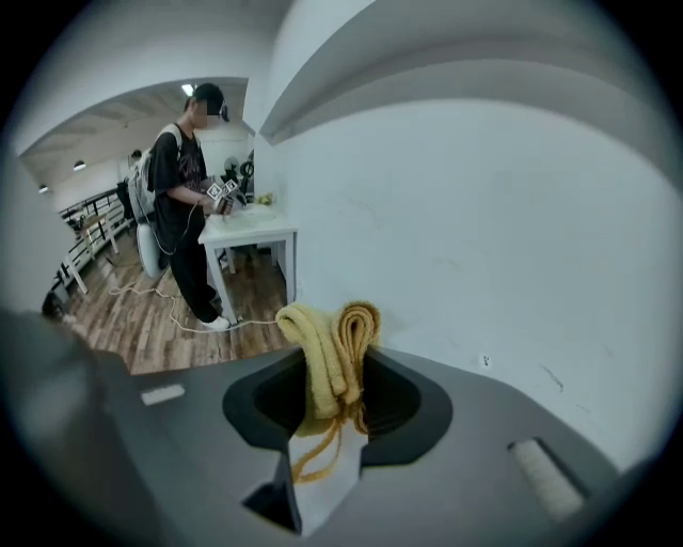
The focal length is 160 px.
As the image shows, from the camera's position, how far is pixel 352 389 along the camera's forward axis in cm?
8.9

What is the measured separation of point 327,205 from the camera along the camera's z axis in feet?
2.302

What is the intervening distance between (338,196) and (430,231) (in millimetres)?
409

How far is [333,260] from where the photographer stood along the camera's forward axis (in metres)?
0.723

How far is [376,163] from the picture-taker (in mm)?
428

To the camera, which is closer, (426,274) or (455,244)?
(455,244)

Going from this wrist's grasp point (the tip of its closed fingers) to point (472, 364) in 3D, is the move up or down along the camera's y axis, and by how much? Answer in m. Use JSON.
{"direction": "down", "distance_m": 0.162}

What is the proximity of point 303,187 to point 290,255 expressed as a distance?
482 millimetres

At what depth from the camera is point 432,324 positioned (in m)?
0.358

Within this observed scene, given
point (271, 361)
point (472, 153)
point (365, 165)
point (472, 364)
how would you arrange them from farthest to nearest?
1. point (365, 165)
2. point (472, 364)
3. point (472, 153)
4. point (271, 361)

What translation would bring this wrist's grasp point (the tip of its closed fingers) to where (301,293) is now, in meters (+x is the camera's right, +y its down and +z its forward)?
(-0.292, 0.121, 1.092)

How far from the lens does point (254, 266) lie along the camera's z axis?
184.7 cm

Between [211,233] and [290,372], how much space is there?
43.01 inches

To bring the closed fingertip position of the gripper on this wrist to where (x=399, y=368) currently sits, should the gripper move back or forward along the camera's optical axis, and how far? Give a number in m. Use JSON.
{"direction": "back", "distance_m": 0.034}

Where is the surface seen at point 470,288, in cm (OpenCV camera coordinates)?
(26.7, 3.8, 27.9)

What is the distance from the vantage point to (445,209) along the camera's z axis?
11.70 inches

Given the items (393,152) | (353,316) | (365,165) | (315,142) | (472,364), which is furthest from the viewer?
(315,142)

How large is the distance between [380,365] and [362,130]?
2.093ft

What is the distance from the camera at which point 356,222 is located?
1.799ft

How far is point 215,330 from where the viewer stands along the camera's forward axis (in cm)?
107.2

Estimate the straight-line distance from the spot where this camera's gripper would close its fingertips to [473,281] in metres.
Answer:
0.322

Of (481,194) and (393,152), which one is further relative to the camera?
(393,152)

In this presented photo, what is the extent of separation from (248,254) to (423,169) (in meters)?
2.249

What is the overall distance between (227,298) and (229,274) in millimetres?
816

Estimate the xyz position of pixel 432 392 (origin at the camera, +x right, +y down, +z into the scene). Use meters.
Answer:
(0.038, 0.051, 0.052)

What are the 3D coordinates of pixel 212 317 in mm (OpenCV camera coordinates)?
(-1036, 384, 1076)

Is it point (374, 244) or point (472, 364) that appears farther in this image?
point (374, 244)
